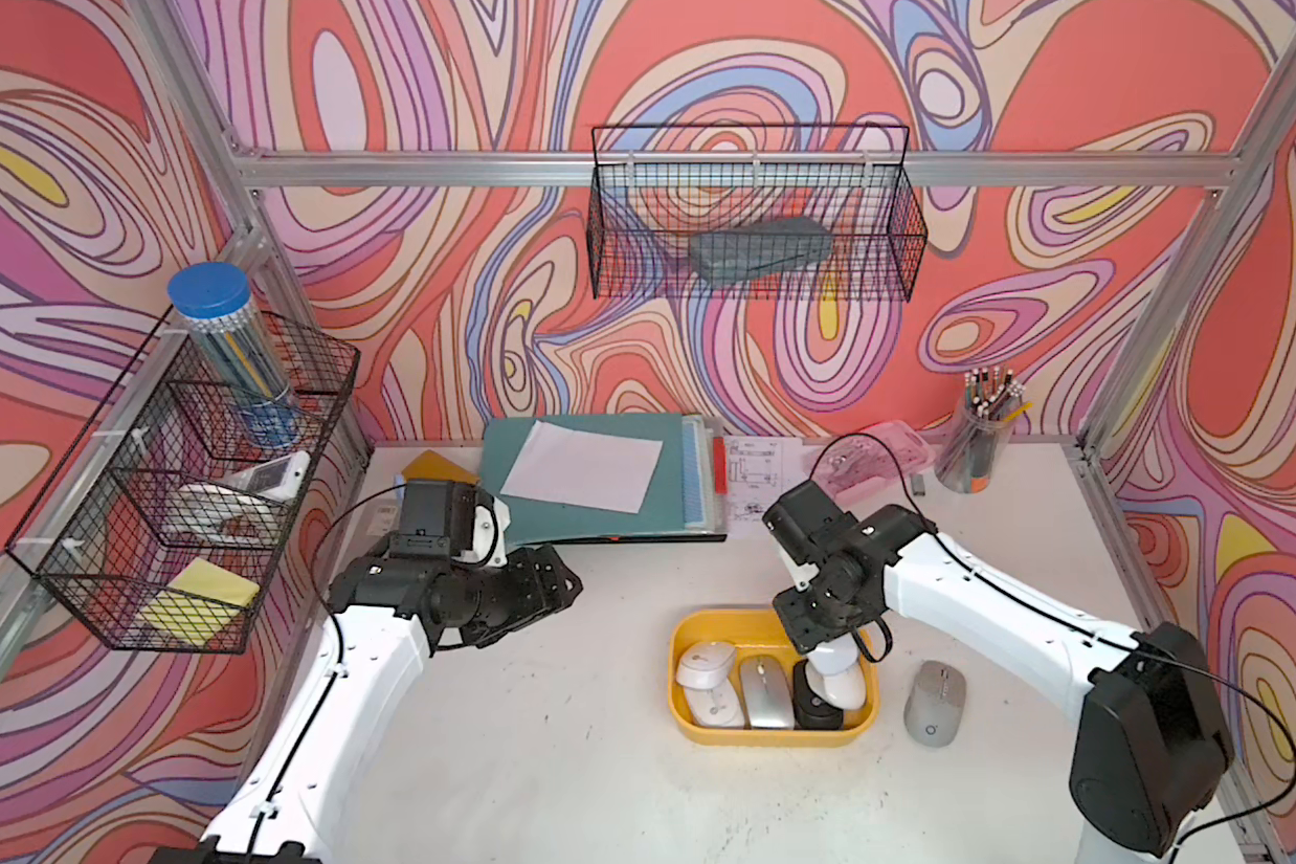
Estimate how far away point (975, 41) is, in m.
0.84
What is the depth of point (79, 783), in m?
0.70
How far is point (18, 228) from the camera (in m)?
0.64
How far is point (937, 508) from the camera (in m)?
1.17
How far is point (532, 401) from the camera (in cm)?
120.1
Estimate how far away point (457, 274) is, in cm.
103.8
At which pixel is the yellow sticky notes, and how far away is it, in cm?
(203, 599), 64.0 cm
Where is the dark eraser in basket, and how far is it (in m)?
(722, 256), 0.904 m
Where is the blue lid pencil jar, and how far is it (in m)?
(226, 325), 0.724 m
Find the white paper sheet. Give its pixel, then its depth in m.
(565, 465), 1.166 m
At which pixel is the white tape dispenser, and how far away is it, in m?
(243, 505), 0.718 m
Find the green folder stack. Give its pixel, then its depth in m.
(685, 496), 1.124 m
